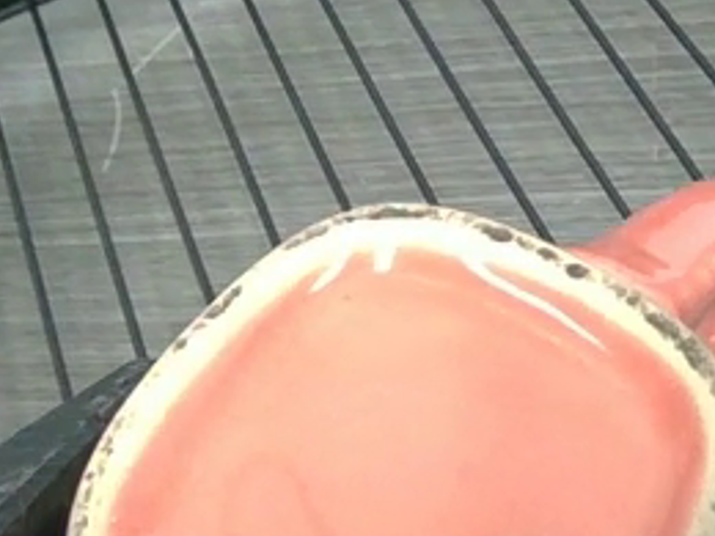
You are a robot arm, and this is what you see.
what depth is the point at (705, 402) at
roughly 3.6 in

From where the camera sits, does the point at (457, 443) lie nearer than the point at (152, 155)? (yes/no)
yes

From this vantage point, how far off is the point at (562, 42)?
roughly 11.4 in

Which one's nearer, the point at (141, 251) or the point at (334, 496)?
the point at (334, 496)

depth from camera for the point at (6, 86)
roughly 12.8 in

